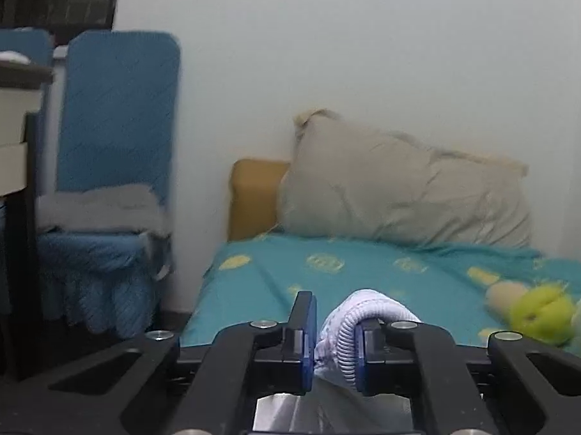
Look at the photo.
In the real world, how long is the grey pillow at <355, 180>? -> 25.3 inches.
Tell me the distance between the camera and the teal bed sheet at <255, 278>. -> 35.1 inches.
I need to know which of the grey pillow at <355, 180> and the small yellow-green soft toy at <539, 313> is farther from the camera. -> The grey pillow.
